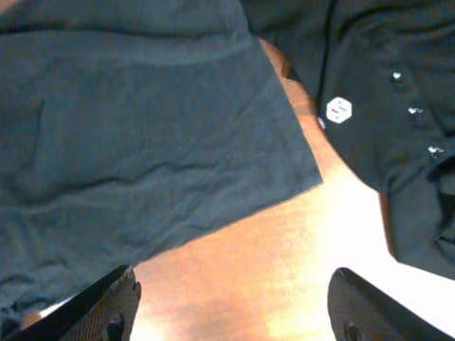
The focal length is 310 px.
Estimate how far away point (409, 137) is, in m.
0.296
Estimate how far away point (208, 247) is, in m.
0.370
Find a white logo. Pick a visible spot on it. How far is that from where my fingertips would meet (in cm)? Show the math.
Where the fingertips would meet: pixel (231, 282), depth ≈ 9.5 cm
White logo: pixel (339, 113), depth ≈ 30.5 cm
Ahead = object depth - fingertip depth = 30.5 - 9.5 = 21.0 cm
Right of the fingertips ≈ 10.7 cm
Down from the fingertips ≈ -9.1 cm
Total distance = √(ahead² + right² + down²) = √(21.0² + 10.7² + (-9.1)²) = 25.3 cm
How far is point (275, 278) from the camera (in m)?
0.364
